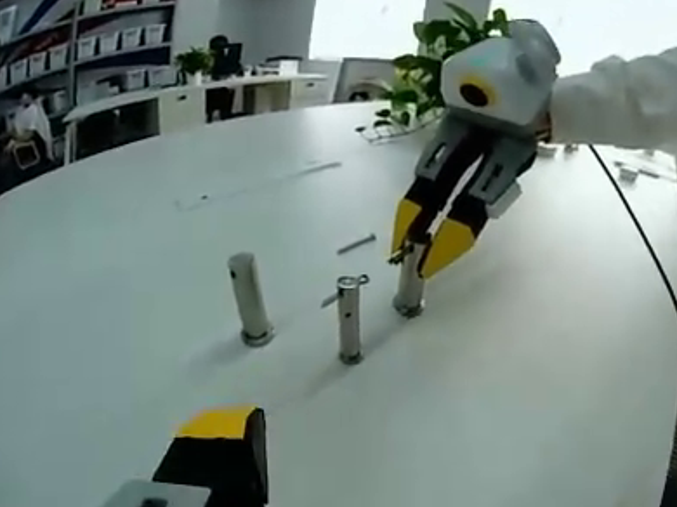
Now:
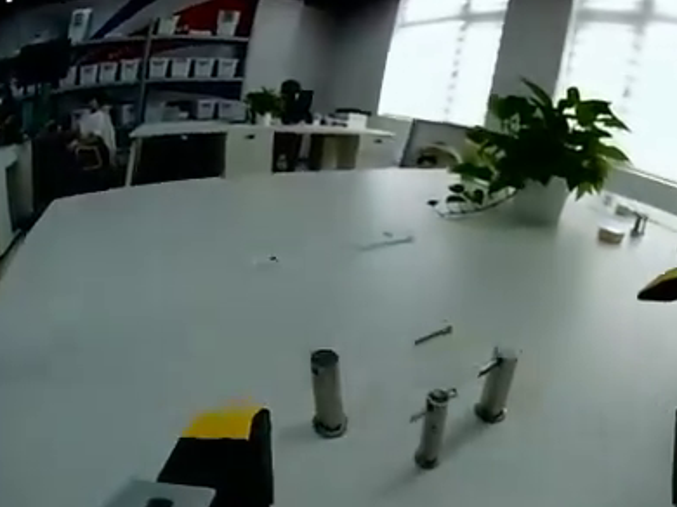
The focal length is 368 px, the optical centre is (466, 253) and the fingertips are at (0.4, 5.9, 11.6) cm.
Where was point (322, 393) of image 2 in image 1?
[242, 299]
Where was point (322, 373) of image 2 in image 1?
[238, 276]
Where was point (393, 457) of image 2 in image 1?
[318, 357]
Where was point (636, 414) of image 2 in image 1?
[559, 298]
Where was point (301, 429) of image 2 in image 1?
[229, 343]
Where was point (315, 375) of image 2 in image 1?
[233, 281]
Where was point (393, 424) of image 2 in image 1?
[317, 328]
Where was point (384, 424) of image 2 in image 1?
[309, 328]
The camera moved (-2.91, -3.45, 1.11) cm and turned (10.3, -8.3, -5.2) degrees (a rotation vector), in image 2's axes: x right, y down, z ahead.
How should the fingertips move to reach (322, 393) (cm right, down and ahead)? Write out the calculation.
In image 1: (242, 299)
Lens distortion: too large to triangulate
Estimated depth ≈ 21.4 cm
Right of the camera ≈ -9.4 cm
Down from the camera ≈ 9.1 cm
Offset = (right, down, depth) − fingertips = (-9.4, 9.1, 21.4) − (0.4, 5.9, 11.6) = (-9.8, 3.2, 9.8) cm
Would closing now pinch that exact spot? no
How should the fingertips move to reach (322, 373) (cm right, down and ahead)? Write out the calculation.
In image 1: (238, 276)
Lens distortion: too large to triangulate
Estimated depth ≈ 20.8 cm
Right of the camera ≈ -9.0 cm
Down from the camera ≈ 7.5 cm
Offset = (right, down, depth) − fingertips = (-9.0, 7.5, 20.8) − (0.4, 5.9, 11.6) = (-9.4, 1.6, 9.2) cm
Would closing now pinch that exact spot? no
